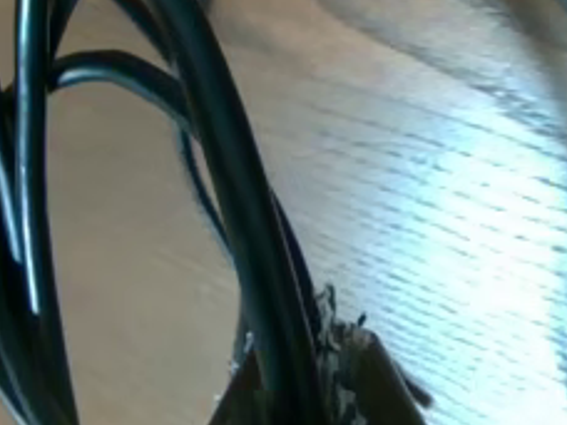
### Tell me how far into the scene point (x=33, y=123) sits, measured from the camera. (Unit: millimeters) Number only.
111

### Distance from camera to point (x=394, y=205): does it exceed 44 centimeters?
no

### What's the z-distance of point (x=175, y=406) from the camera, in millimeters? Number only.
302

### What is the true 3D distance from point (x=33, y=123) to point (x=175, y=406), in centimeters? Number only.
20.7

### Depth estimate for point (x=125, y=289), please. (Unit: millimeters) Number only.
291

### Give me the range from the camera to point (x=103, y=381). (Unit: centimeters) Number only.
32.2

